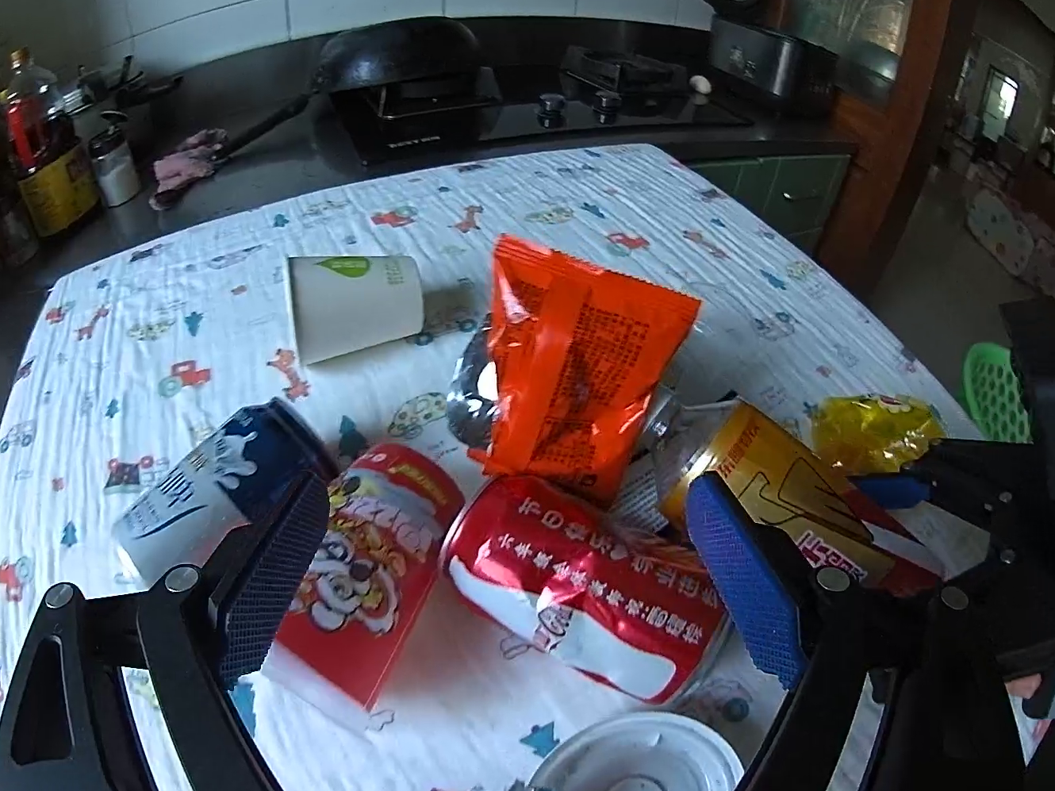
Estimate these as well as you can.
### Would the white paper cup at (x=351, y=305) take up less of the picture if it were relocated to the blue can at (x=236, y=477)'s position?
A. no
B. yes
A

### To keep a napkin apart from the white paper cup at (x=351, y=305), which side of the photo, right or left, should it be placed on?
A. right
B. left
A

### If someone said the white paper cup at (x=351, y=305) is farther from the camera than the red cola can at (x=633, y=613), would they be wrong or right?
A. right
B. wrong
A

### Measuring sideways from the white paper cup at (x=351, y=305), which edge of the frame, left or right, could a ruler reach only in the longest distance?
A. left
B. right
B

